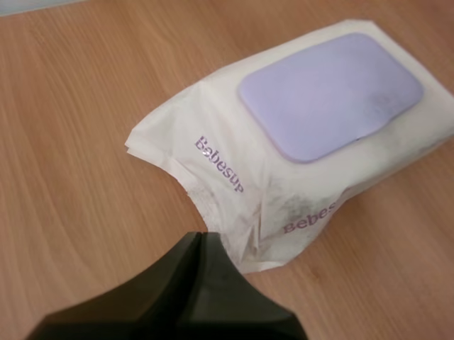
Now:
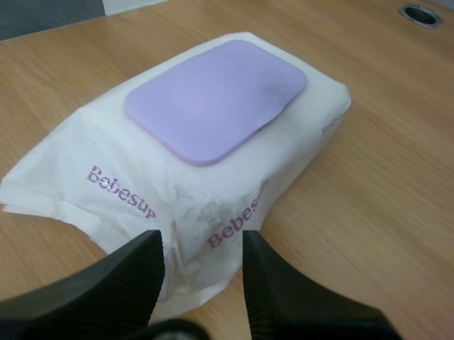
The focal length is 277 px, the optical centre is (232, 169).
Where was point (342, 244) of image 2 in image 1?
[401, 258]
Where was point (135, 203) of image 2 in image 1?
[228, 176]
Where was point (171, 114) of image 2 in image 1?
[279, 107]
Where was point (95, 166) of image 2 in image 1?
[203, 137]
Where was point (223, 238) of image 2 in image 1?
[296, 227]
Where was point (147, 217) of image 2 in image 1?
[235, 190]
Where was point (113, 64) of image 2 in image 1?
[225, 26]
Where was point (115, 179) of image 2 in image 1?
[216, 151]
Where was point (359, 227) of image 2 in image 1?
[424, 248]
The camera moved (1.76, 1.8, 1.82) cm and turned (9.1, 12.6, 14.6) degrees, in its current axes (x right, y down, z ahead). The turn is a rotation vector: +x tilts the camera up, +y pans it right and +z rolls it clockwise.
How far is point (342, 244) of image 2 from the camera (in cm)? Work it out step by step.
Match in image 1: (401, 258)
Lens distortion: small
Corrected for the turn = (401, 258) rotated by (-9.1, -12.6, -14.6) degrees = (353, 260)
Parallax in y = 260 − 244 = 16 px
Pixels from centre = 260 − 169 = 91 px
Depth = (focal length × move down − pixels from centre × move ahead) ÷ parallax = (277 × 1.8 − 91 × 1.82) ÷ 16 = (498.6 − 165.62) ÷ 16 = 332.98 ÷ 16 = 20.8 cm
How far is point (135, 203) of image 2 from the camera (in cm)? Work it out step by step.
Match in image 1: (228, 176)
Lens distortion: small
Corrected for the turn = (228, 176) rotated by (-9.1, -12.6, -14.6) degrees = (174, 230)
Parallax in x = 174 − 135 = 39 px
Pixels from centre = 174 − 232 = -58 px
Depth = (focal length × move right − pixels from centre × move ahead) ÷ parallax = (277 × 1.76 − (-58) × 1.82) ÷ 39 = (487.52 − (-105.56)) ÷ 39 = 593.08 ÷ 39 = 15.2 cm
